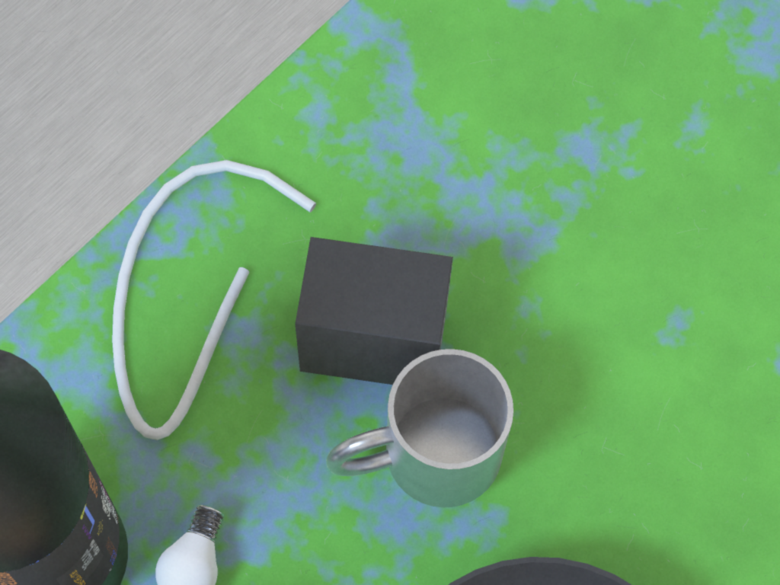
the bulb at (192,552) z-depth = 98.6 centimetres
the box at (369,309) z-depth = 98.3 centimetres
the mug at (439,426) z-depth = 104.3 centimetres
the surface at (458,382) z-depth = 101.9 centimetres
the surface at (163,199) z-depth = 109.1 centimetres
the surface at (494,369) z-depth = 97.3 centimetres
